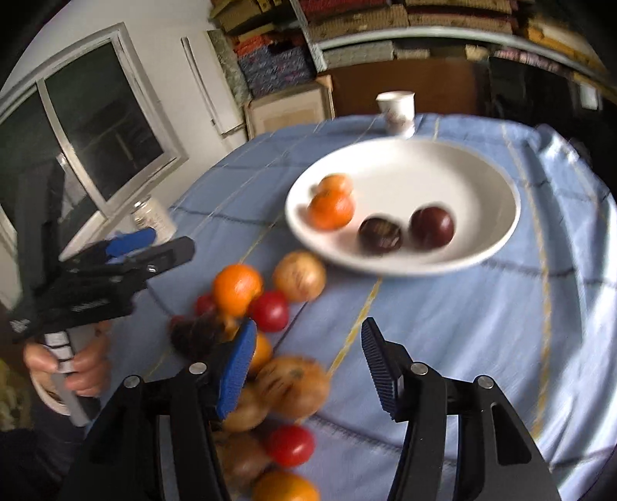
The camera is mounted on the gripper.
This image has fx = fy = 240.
> what is distance of the spot at pixel <201, 142> to the camera
Use centimeters.
125.8 centimetres
> Estimate the camera's range to the spot at pixel <128, 202>. Use centimeters.
100.2 centimetres
> Nearer to camera: the spot at pixel <399, 339>, or the spot at pixel <293, 139>?
the spot at pixel <399, 339>
> Which is closer to where the photo was taken from, the spot at pixel <209, 108> or the spot at pixel <380, 453>?
the spot at pixel <380, 453>
